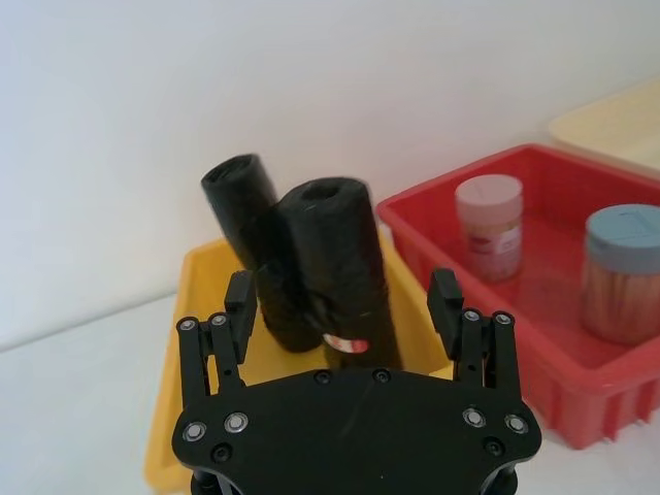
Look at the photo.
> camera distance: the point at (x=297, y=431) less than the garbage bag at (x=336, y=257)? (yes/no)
yes
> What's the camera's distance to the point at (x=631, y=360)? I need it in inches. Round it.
8
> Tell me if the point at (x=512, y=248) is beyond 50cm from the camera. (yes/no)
no
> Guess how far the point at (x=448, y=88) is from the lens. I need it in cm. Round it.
44
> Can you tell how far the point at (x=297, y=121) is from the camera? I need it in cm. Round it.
41
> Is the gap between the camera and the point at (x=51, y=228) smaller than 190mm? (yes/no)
no
